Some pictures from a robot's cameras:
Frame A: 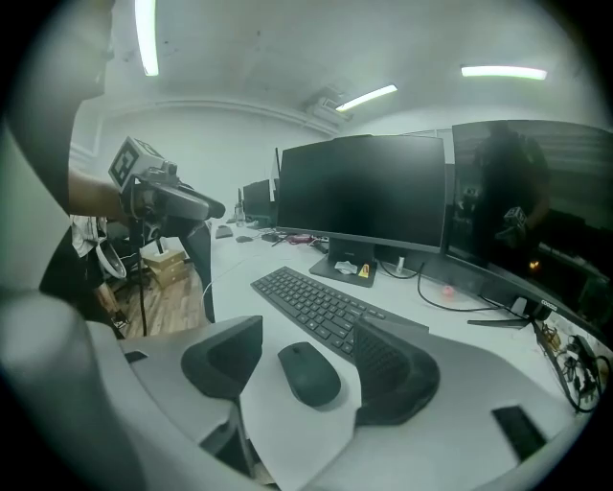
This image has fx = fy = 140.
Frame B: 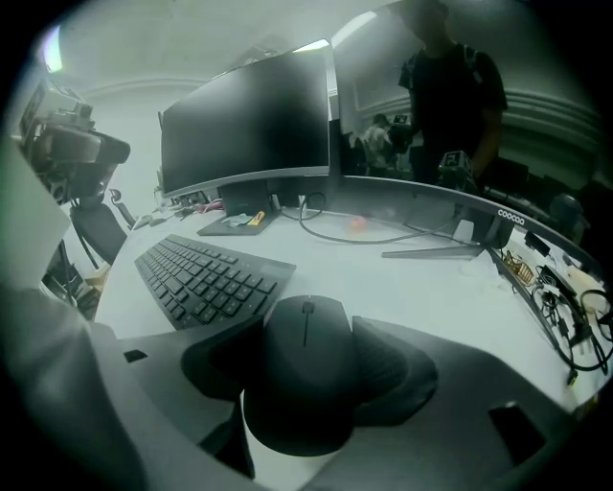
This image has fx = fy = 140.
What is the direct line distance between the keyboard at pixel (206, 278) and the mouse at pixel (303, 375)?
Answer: 173 millimetres.
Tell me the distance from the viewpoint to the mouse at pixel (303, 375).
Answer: 59 millimetres.
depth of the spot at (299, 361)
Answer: 67 millimetres.
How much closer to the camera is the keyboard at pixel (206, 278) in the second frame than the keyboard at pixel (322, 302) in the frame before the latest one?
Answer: 142 millimetres.
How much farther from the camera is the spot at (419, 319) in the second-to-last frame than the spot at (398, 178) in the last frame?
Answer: 48 millimetres.
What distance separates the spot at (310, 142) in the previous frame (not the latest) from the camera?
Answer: 3083 millimetres.
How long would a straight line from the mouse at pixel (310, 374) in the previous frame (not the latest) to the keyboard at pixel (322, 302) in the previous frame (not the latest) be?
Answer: 164 millimetres.
